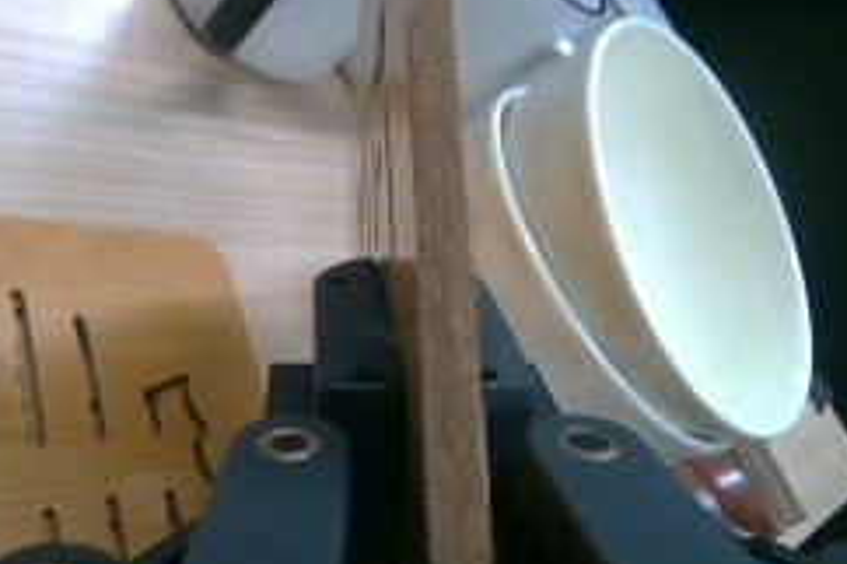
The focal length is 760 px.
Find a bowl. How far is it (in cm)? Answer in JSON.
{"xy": [645, 197], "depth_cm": 25.2}
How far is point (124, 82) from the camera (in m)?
0.26
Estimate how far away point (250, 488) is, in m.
0.07
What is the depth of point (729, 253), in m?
0.25
